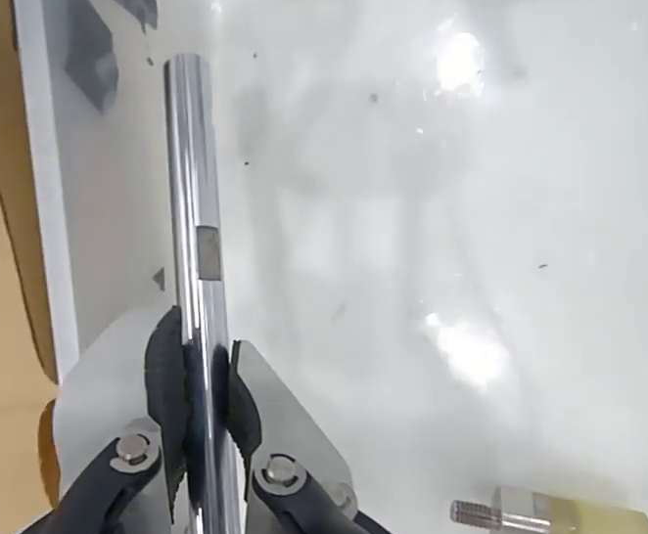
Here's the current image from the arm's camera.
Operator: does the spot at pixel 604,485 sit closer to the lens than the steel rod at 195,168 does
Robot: no
